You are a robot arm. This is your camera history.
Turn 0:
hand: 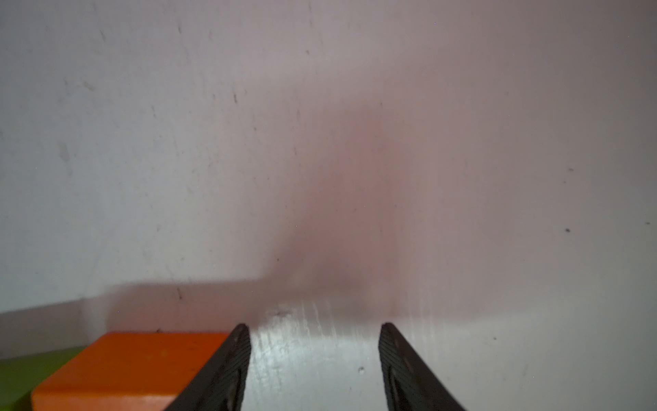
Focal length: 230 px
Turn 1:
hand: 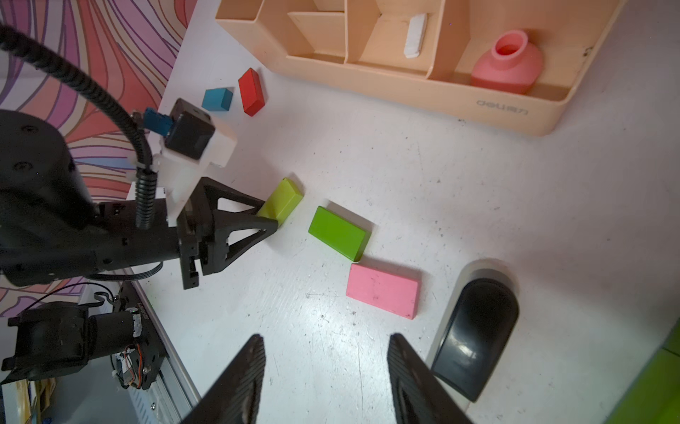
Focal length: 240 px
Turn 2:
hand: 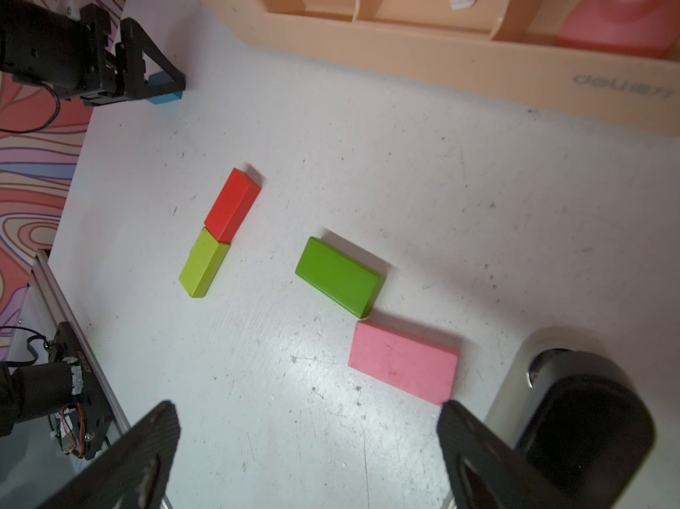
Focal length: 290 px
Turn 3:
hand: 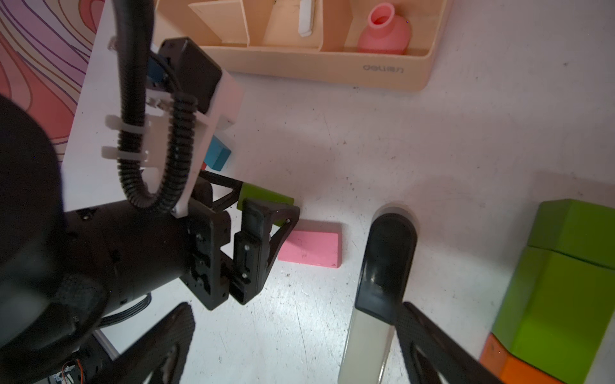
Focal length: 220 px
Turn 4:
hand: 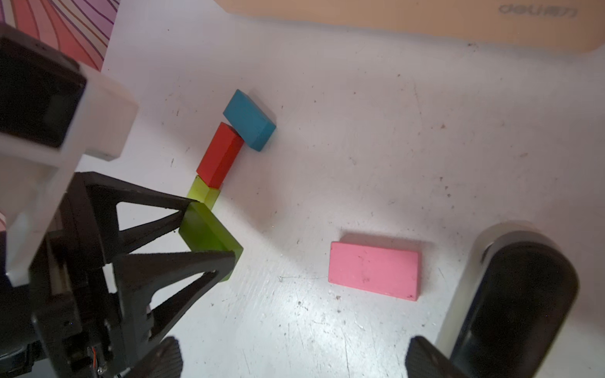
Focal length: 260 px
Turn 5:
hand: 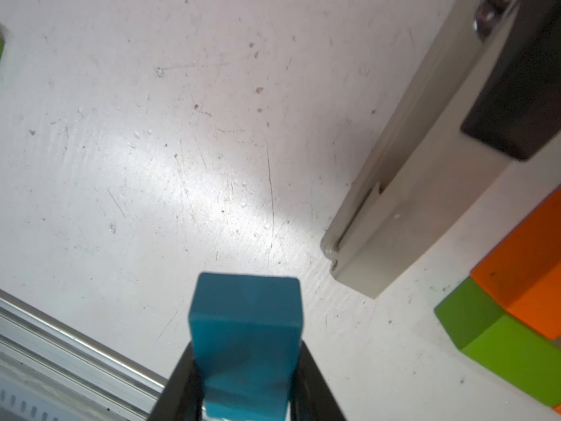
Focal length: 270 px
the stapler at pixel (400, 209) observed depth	12.1 centimeters
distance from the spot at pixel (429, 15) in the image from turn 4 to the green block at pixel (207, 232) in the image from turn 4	20.3 centimeters
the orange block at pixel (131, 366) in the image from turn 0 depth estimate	8.6 centimeters
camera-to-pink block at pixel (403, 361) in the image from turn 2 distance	17.4 centimeters
